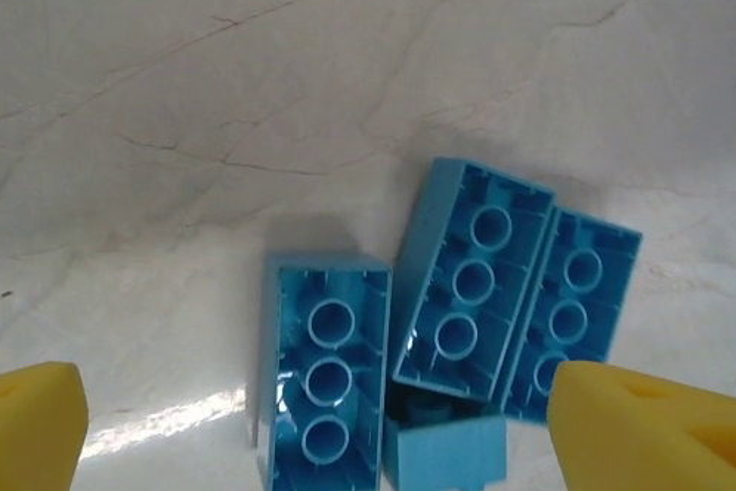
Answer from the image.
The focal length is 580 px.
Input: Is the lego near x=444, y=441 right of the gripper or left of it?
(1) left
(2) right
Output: 2
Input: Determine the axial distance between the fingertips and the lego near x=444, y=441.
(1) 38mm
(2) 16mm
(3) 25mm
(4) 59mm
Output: 1
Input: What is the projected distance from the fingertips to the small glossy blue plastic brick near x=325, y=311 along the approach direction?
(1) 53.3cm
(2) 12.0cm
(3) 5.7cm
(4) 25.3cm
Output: 3
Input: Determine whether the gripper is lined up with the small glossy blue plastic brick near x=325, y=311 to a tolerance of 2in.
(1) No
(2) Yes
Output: 2
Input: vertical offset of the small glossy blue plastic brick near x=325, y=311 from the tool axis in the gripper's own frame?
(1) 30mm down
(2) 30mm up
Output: 1
